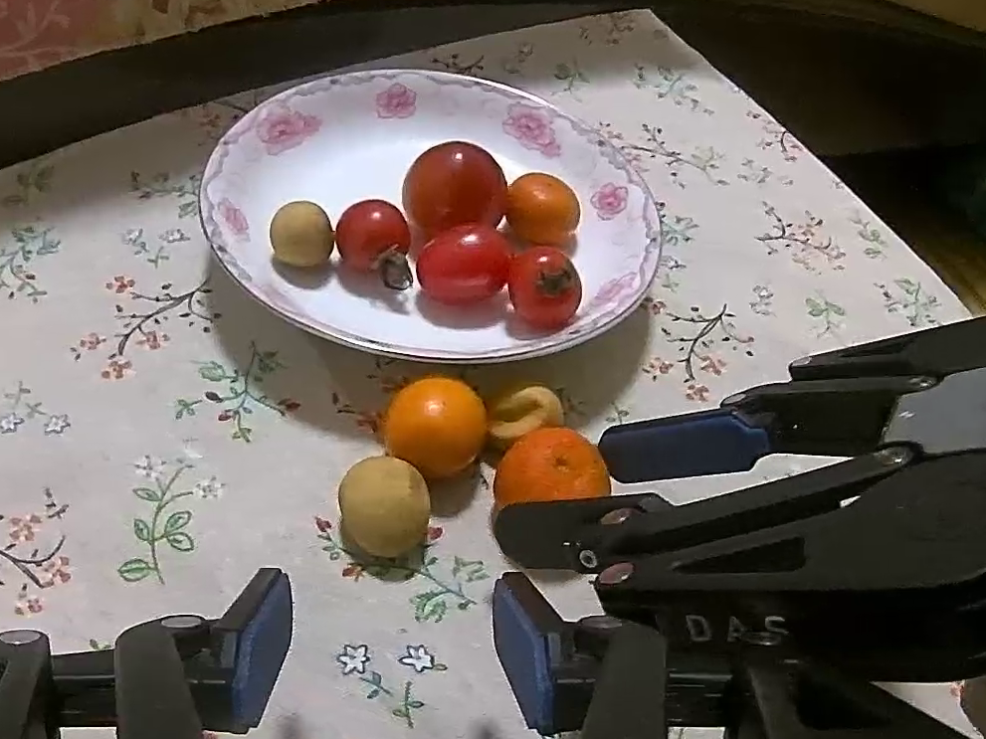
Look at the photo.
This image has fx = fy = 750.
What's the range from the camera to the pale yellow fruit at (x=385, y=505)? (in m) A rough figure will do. approximately 0.21 meters
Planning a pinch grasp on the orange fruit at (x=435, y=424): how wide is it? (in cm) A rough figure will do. approximately 3 centimeters
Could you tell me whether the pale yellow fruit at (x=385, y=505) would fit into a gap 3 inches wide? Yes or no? yes
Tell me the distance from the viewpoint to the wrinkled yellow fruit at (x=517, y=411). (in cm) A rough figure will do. approximately 24 centimeters
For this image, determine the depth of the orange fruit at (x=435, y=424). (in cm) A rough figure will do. approximately 23 centimeters
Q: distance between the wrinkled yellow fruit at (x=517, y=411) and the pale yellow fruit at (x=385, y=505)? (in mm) approximately 57 millimeters
